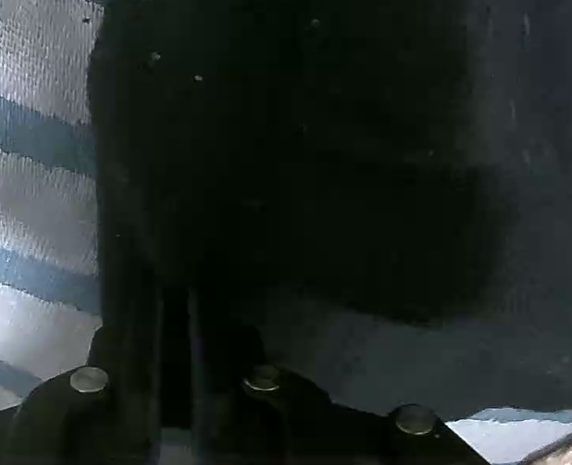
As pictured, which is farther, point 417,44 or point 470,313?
point 470,313

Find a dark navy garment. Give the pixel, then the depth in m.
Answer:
[529, 16], 0.093 m

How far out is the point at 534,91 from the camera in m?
0.102

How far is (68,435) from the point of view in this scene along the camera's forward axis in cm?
6.6

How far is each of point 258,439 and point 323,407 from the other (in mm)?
12

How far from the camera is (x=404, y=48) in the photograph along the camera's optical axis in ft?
0.315

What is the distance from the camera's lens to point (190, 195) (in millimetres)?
109

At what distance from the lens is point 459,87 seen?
0.101 meters

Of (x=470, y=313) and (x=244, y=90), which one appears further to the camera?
(x=470, y=313)

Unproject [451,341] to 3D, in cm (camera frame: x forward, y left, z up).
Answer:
(13.8, -5.1, -3.3)

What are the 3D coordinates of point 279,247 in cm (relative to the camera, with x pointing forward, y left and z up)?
(11.8, 0.2, -0.4)

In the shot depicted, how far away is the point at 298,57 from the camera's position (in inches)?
3.82

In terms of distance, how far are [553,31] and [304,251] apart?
8.2 cm

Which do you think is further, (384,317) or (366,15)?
(384,317)

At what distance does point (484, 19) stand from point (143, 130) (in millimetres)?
81

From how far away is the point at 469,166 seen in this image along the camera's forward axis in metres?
0.110

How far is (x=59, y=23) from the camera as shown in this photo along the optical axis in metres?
0.091

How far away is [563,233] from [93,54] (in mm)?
131
